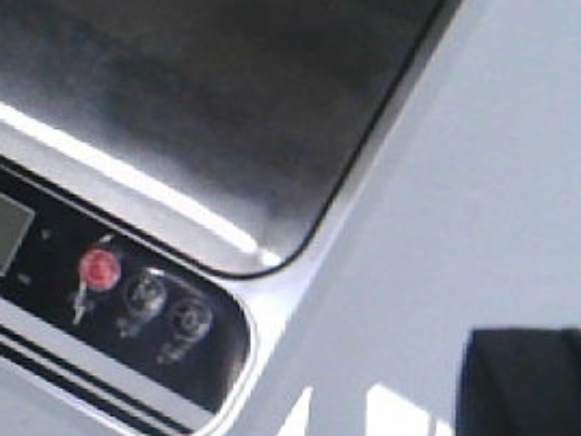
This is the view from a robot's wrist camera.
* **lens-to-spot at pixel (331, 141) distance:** 27.3 cm
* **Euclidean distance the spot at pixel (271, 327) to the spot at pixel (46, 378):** 6.5 cm
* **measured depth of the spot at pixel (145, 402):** 30.0 cm
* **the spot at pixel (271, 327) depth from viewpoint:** 29.5 cm
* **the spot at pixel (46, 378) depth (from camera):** 30.0 cm
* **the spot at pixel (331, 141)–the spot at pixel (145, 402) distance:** 9.1 cm
